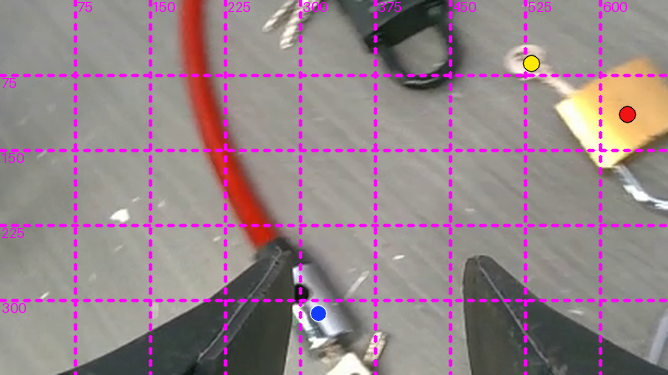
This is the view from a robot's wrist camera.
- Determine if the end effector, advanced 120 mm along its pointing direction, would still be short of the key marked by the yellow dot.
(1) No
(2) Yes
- (2) Yes
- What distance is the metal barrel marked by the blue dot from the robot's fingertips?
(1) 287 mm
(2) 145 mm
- (2) 145 mm
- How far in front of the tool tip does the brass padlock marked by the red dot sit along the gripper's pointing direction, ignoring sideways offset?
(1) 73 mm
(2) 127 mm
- (2) 127 mm
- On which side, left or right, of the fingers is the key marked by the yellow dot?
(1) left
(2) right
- (2) right
